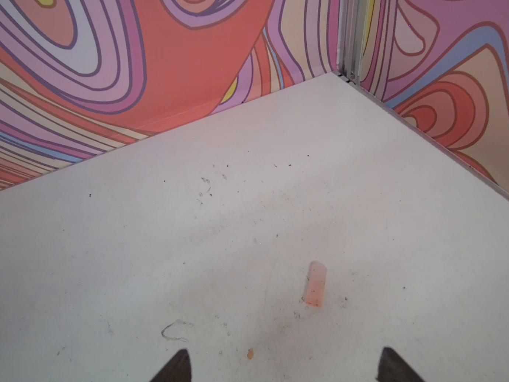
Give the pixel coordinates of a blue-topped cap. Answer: No blue-topped cap in view, so I can't say.
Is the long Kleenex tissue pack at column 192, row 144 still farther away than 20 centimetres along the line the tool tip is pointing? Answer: I can't spot any long Kleenex tissue pack.
